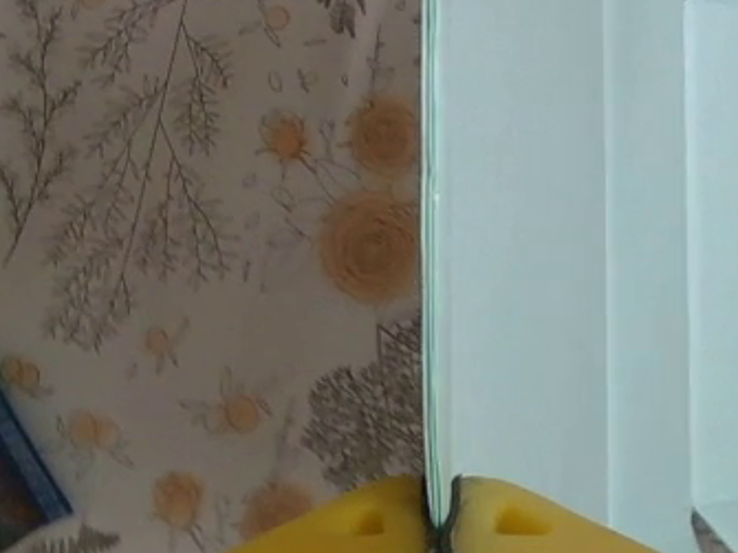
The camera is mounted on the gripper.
### how far away is point x=36, y=188 from the camera in this shot
In inches, please.
Roughly 13.5 inches

### Distance of point x=371, y=100 from the lens? In inches, please.
Roughly 12.8 inches

### Find the distance between point x=45, y=7 and the camera. In inches, please.
Roughly 13.7 inches

### Please identify which of point x=578, y=69 and point x=170, y=551 is nearest the camera.
Point x=578, y=69

### Say which is more distant from the camera: point x=684, y=113 or point x=186, y=29.
Point x=186, y=29

### How far apart are point x=371, y=100 and point x=170, y=551 in real space, point to point? In inches, please.
Roughly 7.2 inches

